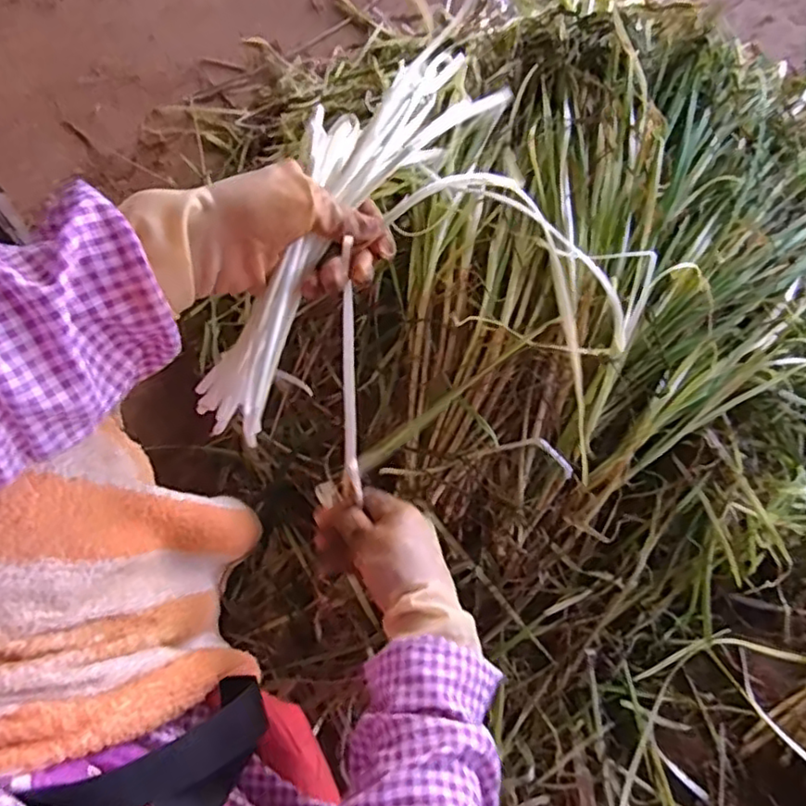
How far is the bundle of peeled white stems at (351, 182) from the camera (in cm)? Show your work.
Opposite edges: (463, 55), (199, 414)
True span ≈ 29.3 cm
Span in the image = √((463 − 199)² + (414 − 55)²) = 446 px
Focal length ≈ 640 px
Depth = focal length × true span / span in the image = 640 × 29.3 / 446 = 42.0 cm
